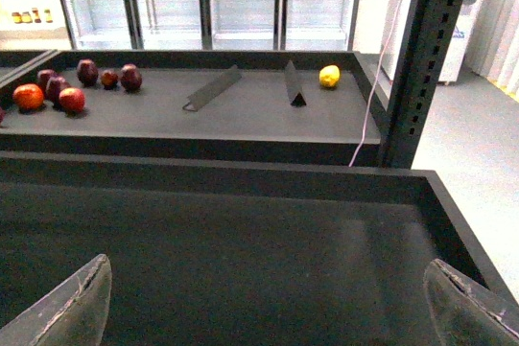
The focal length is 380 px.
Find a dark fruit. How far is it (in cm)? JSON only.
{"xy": [130, 75], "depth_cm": 129.5}
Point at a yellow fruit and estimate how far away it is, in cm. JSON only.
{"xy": [330, 73], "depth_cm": 127.8}
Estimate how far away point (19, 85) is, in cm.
128.1
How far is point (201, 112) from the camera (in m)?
1.148
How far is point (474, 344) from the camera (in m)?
0.081
